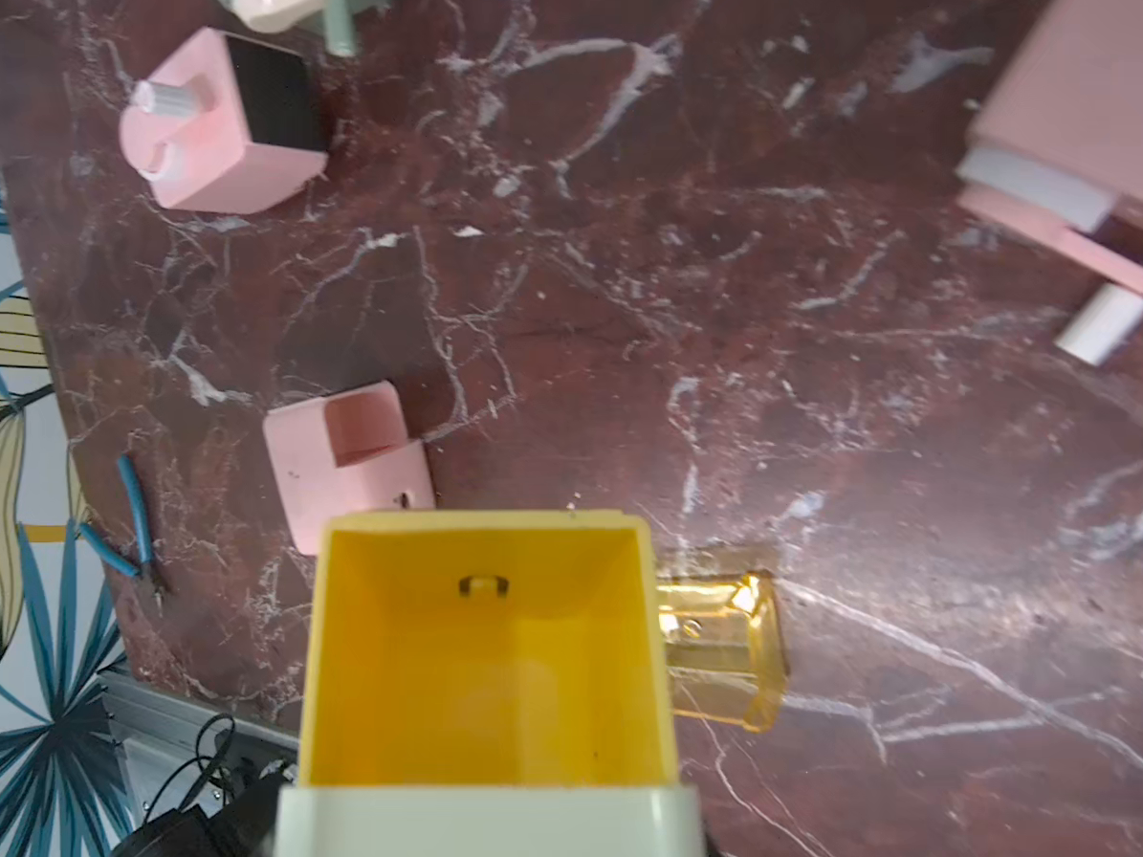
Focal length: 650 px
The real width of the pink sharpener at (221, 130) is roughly 9.2 centimetres.
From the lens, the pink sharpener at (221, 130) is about 29.0 centimetres away.
